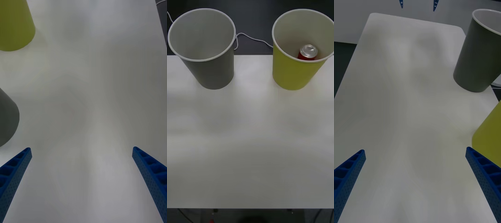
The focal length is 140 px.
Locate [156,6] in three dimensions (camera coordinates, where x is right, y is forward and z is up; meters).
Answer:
(0.267, 0.495, 0.385)

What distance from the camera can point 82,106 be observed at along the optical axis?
373mm

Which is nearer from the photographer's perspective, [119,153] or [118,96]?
[119,153]

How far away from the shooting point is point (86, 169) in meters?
0.317

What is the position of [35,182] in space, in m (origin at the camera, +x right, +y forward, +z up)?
(-0.110, 0.314, -0.163)

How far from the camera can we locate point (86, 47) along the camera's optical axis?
0.442m

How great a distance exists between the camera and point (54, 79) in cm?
40.9

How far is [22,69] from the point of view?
0.429m

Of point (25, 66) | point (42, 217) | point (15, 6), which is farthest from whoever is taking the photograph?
point (25, 66)

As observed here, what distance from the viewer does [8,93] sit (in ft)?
1.318

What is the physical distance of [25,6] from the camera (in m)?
0.394

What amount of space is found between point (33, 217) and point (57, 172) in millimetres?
102

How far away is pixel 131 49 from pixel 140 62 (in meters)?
0.050

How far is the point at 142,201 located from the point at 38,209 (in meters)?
0.224

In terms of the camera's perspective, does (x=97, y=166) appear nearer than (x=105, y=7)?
Yes

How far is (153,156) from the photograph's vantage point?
318 mm

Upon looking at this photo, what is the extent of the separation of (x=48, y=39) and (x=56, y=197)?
0.472 meters

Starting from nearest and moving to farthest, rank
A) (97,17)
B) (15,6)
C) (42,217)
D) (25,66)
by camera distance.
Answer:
(42,217), (15,6), (25,66), (97,17)

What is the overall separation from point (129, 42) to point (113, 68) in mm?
115

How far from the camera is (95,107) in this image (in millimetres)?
370

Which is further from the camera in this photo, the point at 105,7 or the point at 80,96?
the point at 105,7

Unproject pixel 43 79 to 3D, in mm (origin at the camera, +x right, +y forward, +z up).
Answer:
(-120, 411, 100)

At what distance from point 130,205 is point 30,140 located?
275 mm
